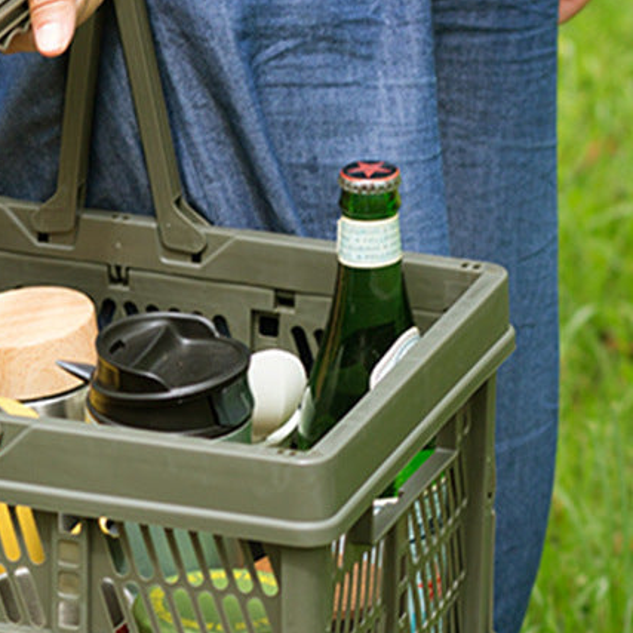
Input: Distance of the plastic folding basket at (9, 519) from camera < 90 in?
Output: yes
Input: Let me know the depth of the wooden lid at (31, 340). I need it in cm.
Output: around 160.3 cm
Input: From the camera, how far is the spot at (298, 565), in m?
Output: around 1.384 m
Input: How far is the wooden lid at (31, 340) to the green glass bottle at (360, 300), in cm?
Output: around 16.9 cm
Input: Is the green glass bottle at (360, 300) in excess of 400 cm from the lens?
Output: no
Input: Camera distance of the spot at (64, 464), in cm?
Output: around 140.0 cm
